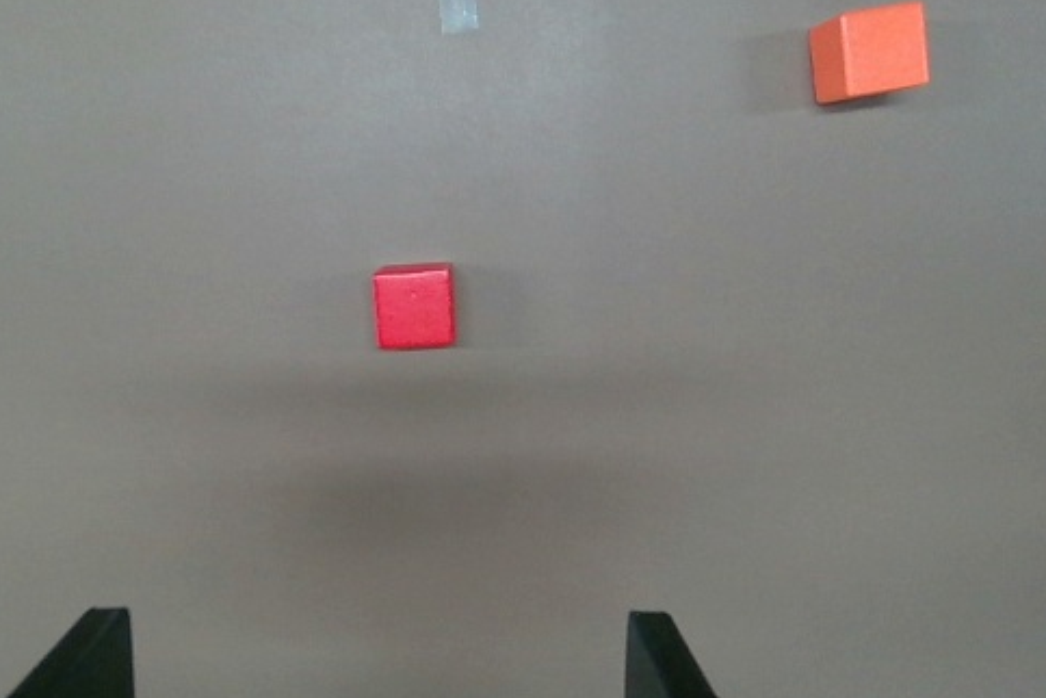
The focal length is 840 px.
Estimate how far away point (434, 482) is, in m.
0.60
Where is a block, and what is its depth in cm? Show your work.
Location: (869, 53)
Opposite edges: (862, 9), (877, 95)
Apparent span = sqrt((877 - 862)**2 + (95 - 9)**2) = 87 px
Actual span ~ 5.1 cm
Depth = focal length * actual span / apparent span = 840 * 5.1 / 87 = 49.2 cm
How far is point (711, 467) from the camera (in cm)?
58.9
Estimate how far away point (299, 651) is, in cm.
62.0
